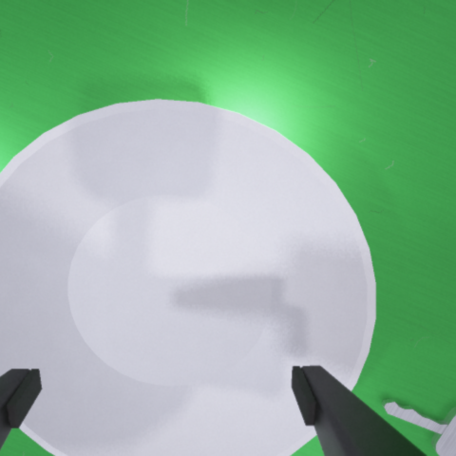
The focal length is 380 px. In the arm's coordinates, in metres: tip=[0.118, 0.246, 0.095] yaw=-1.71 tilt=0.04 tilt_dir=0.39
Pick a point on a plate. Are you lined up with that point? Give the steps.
Plate: pixel (165, 282)
Where the gripper would land: (177, 306)
Offset right in the picture ≈ -0.005 m
Offset up in the picture ≈ 0.011 m
Picture right, in the arm's axes = (cos(yaw), sin(yaw)) = (cos(-1.71), sin(-1.71)) = (-0.139, -0.990)
Picture up, in the arm's axes = (-sin(yaw), cos(yaw)) = (0.990, -0.139)
Move = offset right · picture right + offset up · picture up = -0.005 · (-0.139, -0.990) + 0.011 · (0.990, -0.139) = (0.012, 0.003) m
Goal = tip + move = (0.118, 0.246) + (0.012, 0.003) = (0.130, 0.249) m
Distance to move = √(0.012² + 0.003²) = 0.012 m
Lined up (within 0.02 m)? 0.012 < 0.02, so yes
